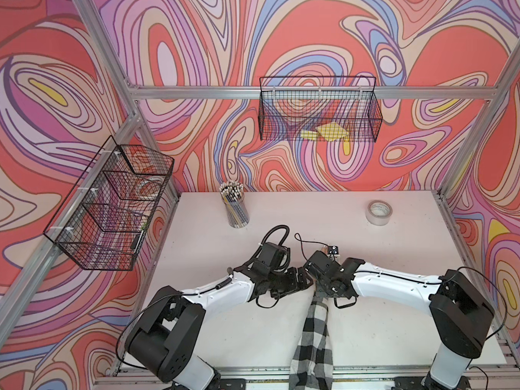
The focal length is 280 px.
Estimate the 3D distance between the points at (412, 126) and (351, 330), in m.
0.753
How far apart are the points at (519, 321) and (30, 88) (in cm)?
139.3
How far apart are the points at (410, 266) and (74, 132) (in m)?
1.080
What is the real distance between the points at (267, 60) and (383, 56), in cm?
35.7
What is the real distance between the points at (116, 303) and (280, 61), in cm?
90.4
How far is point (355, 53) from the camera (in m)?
0.852
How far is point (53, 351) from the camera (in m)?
0.644
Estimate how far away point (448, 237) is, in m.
1.102
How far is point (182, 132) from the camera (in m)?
1.038
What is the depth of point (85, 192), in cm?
70.5
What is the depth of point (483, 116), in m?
0.972
